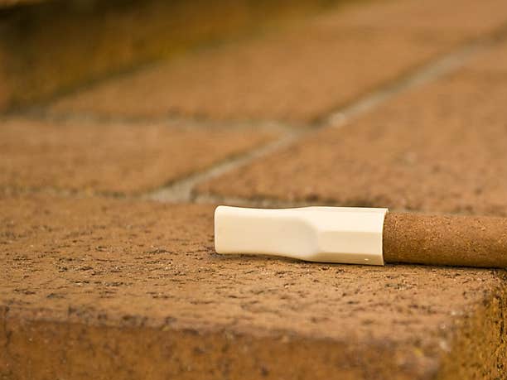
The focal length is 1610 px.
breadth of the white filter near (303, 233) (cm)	1.0
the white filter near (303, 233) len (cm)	3.2
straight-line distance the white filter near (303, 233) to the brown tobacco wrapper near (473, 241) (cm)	3.4
